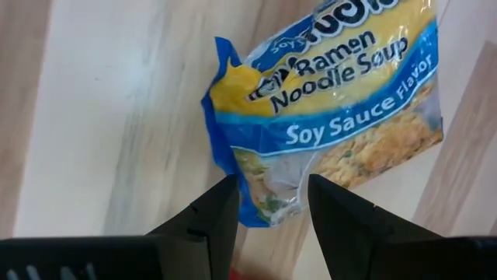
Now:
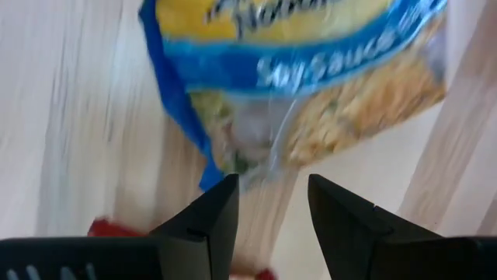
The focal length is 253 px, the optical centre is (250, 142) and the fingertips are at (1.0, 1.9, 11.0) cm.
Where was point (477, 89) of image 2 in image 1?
[475, 124]
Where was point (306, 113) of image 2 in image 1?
[326, 161]
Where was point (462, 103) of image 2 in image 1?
[461, 139]
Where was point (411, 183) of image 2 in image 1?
[418, 207]
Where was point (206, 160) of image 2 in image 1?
[245, 197]
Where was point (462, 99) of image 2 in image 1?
[461, 135]
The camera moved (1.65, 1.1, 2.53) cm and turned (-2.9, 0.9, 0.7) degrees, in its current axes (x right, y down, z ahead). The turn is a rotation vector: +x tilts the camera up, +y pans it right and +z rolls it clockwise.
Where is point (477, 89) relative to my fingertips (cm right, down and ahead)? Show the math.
Match in image 1: (475, 124)
Lens distortion: small
With the camera's turn undone = (475, 124) rotated by (2.9, -0.9, -0.7) degrees = (469, 109)
Shift in y = 109 - 89 = 20 px
Pixels from centre = 109 - 142 = -33 px
Depth = (focal length · move down - pixels from centre · move ahead) / shift = (253 · 1.1 - (-33) · 2.53) / 20 = (278.3 - (-83.49)) / 20 = 361.79 / 20 = 18.1 cm
Right of the camera ≈ 16.5 cm
Down from the camera ≈ -3.9 cm
From the fingertips = (right, down, depth) - fingertips = (16.5, -3.9, 18.1) - (1.0, 1.9, 11.0) = (15.5, -5.8, 7.1) cm
Would closing now pinch that exact spot? no
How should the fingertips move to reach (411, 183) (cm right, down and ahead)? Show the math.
Match in image 1: (418, 207)
Lens distortion: small
With the camera's turn undone = (418, 207) rotated by (2.9, -0.9, -0.7) degrees = (411, 191)
Shift in y = 191 - 183 = 8 px, too small to triangulate
Depth ≈ 17.9 cm
Right of the camera = (x - centre x) · depth / focal length = (411 - 250) · 17.9 / 253 = 11.4 cm
Down from the camera = (y - centre y) · depth / focal length = (183 - 142) · 17.9 / 253 = 2.9 cm
From the fingertips = (right, down, depth) - fingertips = (11.4, 2.9, 17.9) - (1.0, 1.9, 11.0) = (10.4, 1.0, 6.9) cm
Would closing now pinch that exact spot? no
